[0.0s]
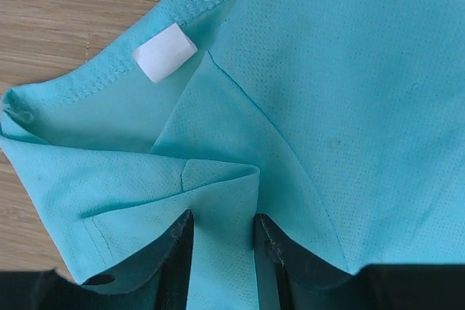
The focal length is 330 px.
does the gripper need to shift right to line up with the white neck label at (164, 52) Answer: no
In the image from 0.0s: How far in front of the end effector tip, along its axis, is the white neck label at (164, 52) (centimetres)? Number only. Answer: 4.4
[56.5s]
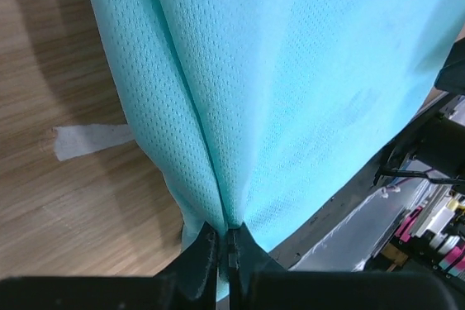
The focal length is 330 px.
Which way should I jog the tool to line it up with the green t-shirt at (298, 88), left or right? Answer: right
